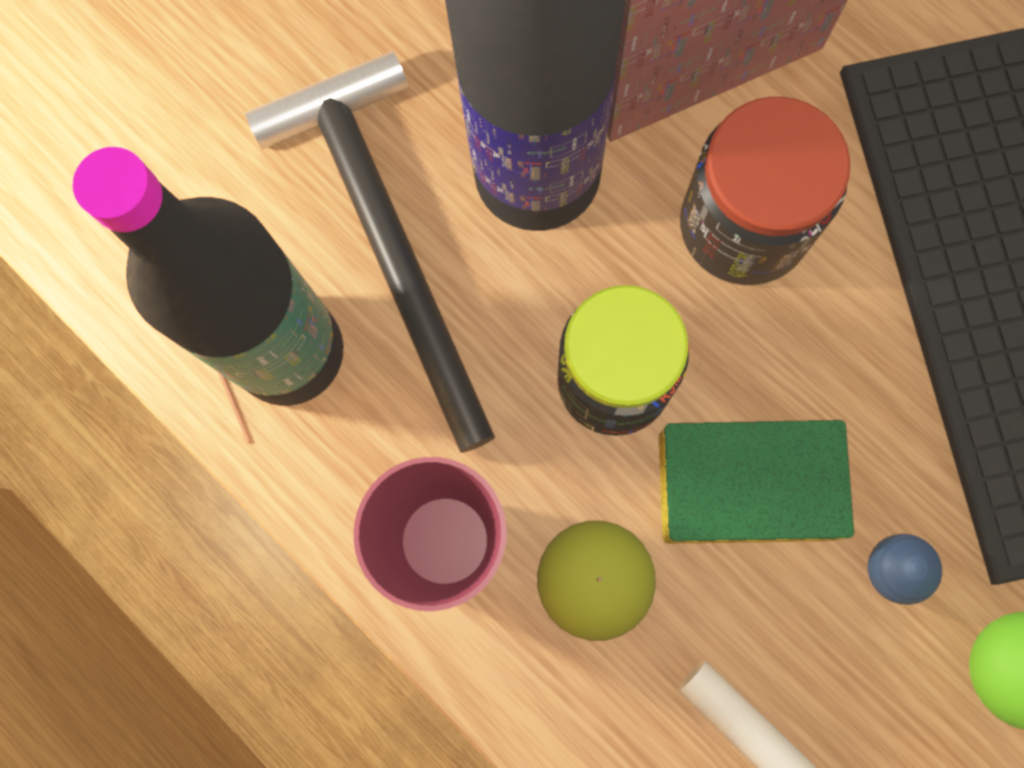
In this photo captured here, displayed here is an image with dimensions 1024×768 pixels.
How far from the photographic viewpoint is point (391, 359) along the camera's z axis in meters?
0.716

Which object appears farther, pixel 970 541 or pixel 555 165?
pixel 970 541

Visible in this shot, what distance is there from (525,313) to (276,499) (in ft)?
0.673

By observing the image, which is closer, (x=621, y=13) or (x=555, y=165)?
(x=621, y=13)

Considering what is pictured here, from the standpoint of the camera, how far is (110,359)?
28.41 inches

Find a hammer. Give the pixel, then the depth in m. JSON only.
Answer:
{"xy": [381, 224], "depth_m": 0.708}

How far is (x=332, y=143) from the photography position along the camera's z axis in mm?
723

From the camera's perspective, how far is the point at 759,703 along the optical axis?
0.667 meters

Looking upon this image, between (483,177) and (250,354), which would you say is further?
(483,177)

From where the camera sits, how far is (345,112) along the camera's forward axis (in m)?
0.726

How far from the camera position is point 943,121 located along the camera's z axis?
71.9 centimetres

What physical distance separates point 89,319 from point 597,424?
0.353 meters

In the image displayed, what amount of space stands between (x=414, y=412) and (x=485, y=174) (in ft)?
0.533

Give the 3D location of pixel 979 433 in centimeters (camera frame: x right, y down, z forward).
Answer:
(29.6, 3.1, 67.8)

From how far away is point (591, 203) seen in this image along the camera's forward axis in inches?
28.86

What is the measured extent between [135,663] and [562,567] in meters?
0.840

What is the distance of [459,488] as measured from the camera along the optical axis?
655 millimetres

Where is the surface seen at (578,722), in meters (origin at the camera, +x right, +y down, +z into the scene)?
(0.042, 0.211, 0.668)
